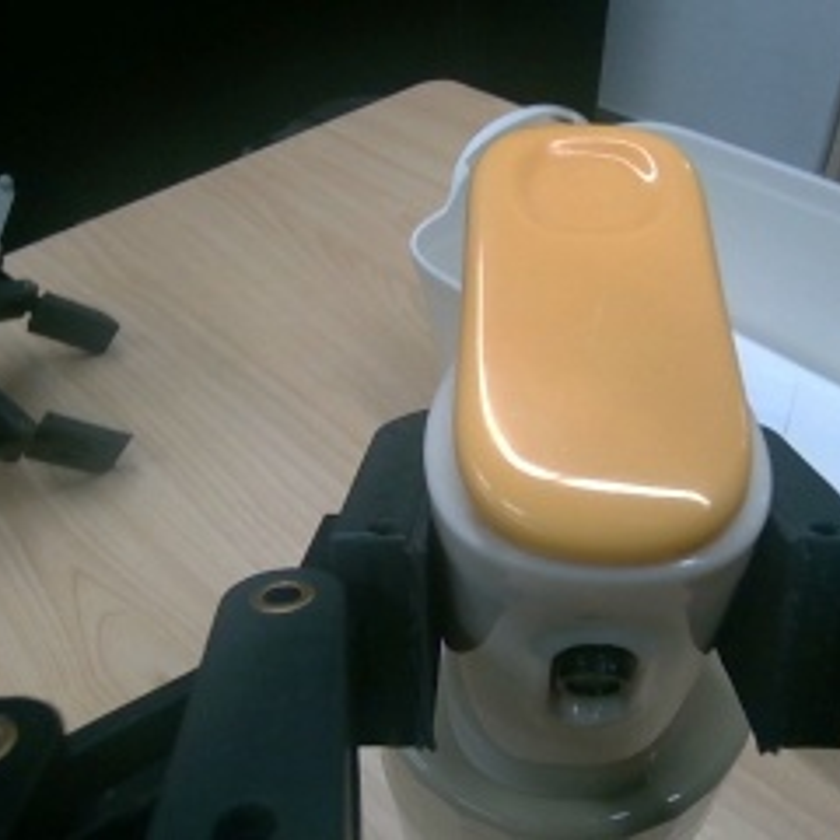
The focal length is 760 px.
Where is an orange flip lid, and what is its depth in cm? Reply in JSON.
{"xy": [603, 414], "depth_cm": 7.2}
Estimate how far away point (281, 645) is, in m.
0.062
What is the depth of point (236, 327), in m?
0.443
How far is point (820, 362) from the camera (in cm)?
39.2
